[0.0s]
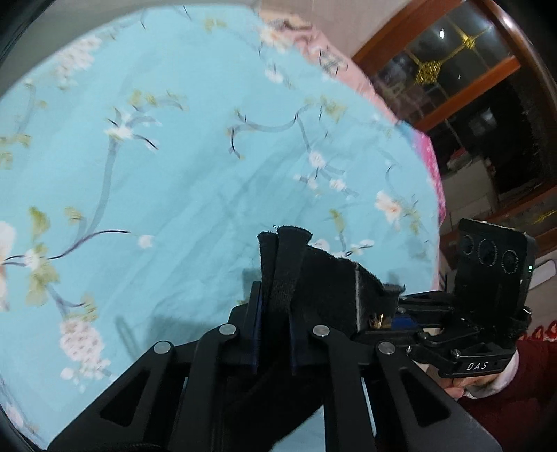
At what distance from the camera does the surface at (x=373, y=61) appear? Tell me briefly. About 1226 mm.
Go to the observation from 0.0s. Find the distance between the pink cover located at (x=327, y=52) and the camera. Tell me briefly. Around 958 mm.
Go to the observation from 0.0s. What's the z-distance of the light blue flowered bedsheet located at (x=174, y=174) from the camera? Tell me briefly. Roughly 185 mm.
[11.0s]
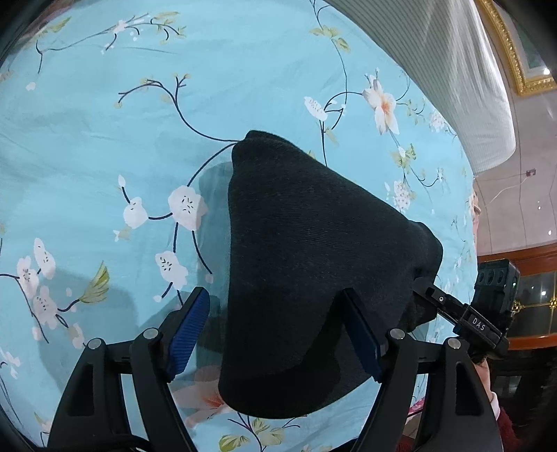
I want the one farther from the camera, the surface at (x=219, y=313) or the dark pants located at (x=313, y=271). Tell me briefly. I think the surface at (x=219, y=313).
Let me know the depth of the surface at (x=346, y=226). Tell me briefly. 133 mm.
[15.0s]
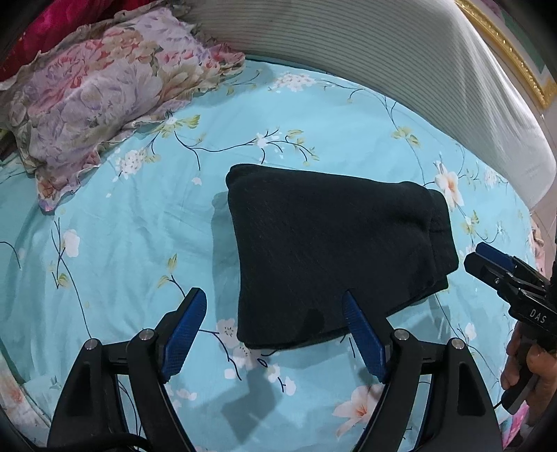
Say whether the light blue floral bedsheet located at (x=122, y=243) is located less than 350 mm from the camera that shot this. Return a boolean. true
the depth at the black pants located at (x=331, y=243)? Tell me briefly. It's 169 mm away.
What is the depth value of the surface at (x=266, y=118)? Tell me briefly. About 314 mm.
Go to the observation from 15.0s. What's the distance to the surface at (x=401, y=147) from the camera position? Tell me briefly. 345 mm, roughly.
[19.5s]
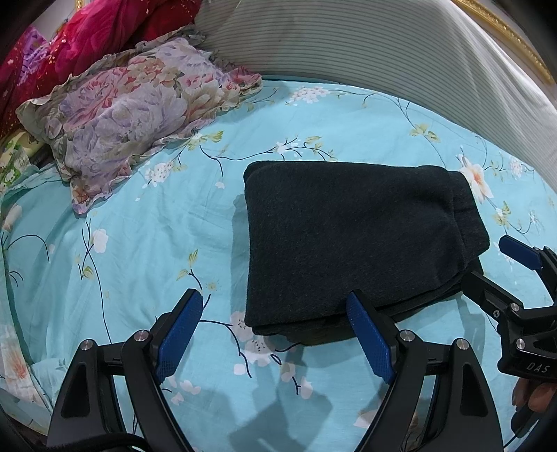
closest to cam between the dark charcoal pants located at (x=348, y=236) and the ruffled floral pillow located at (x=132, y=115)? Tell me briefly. The dark charcoal pants is in front.
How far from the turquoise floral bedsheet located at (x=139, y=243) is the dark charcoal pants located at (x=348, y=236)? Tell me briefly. 238 mm
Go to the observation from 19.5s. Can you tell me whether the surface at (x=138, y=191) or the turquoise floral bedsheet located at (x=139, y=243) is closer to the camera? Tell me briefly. Looks like the turquoise floral bedsheet located at (x=139, y=243).
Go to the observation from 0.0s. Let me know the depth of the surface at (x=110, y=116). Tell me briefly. 165 mm.
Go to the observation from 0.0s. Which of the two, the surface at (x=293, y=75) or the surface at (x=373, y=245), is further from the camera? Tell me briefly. The surface at (x=293, y=75) is the more distant one.
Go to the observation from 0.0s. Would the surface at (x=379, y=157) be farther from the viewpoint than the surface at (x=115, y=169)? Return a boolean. true
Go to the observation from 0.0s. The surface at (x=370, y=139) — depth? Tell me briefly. About 345 mm from the camera.
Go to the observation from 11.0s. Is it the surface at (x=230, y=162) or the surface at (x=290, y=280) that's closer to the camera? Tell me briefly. The surface at (x=290, y=280) is closest.
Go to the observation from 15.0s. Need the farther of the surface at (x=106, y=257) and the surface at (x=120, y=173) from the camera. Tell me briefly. The farther one is the surface at (x=120, y=173).
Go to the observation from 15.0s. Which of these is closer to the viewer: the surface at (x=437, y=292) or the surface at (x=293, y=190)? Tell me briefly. The surface at (x=293, y=190), it seems.
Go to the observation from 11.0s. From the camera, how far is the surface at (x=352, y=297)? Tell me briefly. That's 108 mm.
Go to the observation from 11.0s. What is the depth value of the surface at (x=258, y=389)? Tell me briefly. 99 mm or so.
